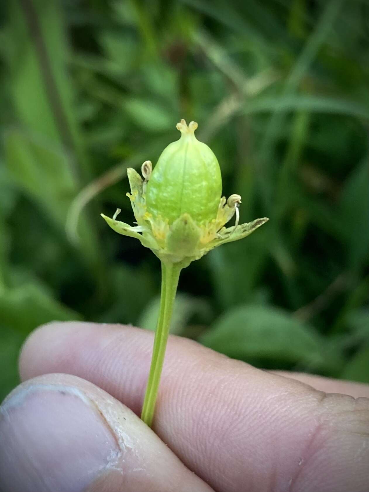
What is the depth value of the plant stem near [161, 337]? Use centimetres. It's roughly 11.2 centimetres from the lens.
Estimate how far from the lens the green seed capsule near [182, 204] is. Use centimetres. Its depth is about 10.2 centimetres.
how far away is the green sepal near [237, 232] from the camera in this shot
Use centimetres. Its depth is about 10.6 centimetres.
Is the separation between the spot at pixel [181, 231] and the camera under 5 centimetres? No
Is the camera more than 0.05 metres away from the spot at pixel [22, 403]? Yes
